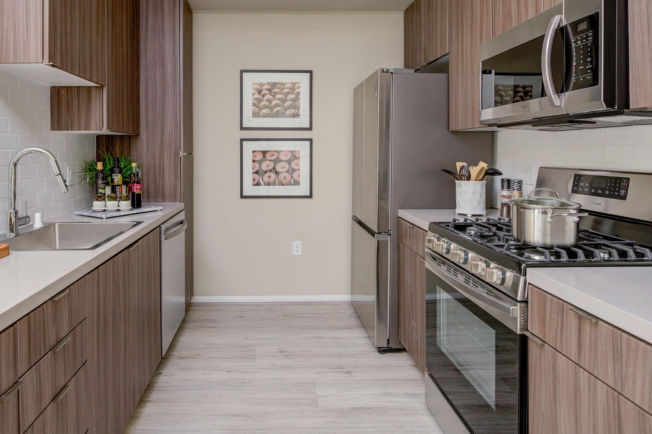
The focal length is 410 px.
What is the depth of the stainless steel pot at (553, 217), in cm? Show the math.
Edges: (511, 214), (586, 214)
Physical span ≈ 25.4 cm
Span in pixels = 586 − 511 = 75 px
Distance = focal length × physical span / span in pixels = 410 × 25.4 / 75 = 138.9 cm
